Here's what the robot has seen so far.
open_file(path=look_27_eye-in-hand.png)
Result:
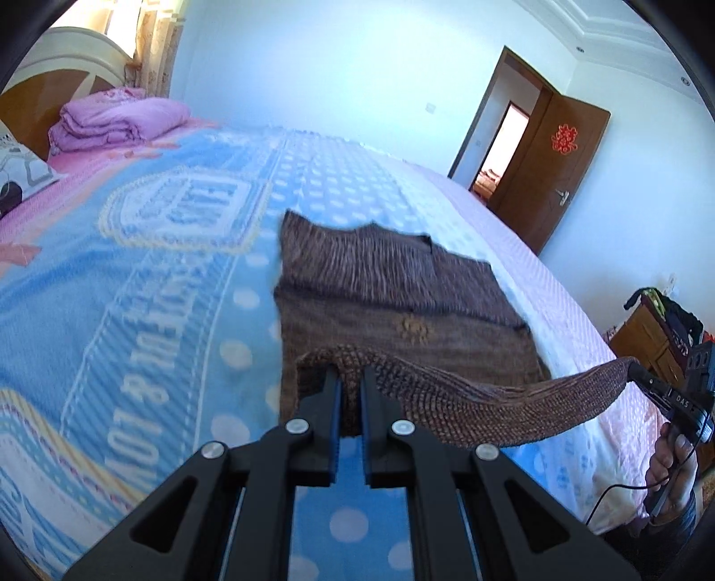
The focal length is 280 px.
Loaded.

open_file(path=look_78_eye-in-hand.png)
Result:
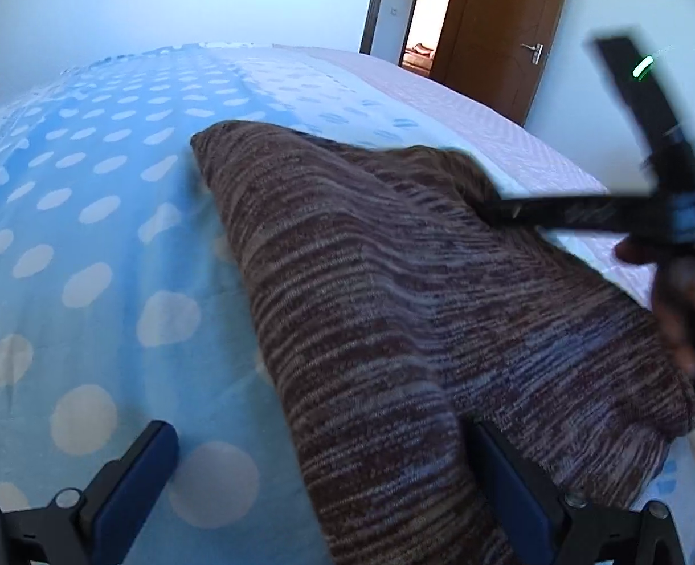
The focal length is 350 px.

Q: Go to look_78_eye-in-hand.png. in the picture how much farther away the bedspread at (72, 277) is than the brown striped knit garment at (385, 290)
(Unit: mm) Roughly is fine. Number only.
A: 29
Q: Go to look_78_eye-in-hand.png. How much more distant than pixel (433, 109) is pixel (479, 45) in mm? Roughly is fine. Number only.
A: 1420
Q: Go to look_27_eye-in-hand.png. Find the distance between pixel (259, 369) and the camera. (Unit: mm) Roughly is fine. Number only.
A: 223
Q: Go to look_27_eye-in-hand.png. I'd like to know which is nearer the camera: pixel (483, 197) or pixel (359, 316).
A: pixel (359, 316)
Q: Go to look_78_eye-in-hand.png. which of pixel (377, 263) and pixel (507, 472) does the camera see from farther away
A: pixel (377, 263)
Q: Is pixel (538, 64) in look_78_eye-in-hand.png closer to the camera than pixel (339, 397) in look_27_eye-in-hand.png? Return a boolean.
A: false
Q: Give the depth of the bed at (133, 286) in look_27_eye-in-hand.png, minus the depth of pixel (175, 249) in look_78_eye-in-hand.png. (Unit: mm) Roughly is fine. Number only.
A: 63
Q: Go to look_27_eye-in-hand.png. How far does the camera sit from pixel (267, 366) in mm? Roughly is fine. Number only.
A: 229
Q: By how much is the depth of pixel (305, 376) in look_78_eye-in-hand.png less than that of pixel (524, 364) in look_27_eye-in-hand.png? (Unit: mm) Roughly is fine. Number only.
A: 240
